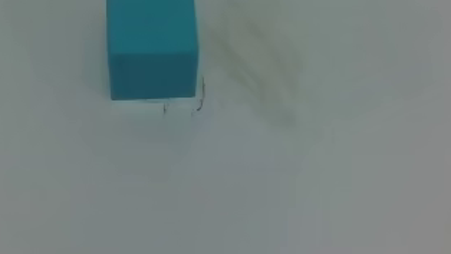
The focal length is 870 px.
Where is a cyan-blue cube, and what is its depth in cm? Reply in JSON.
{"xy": [154, 46], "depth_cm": 36.6}
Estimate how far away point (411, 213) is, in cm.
36.4
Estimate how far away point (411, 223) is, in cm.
36.1
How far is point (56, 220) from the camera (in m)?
0.363
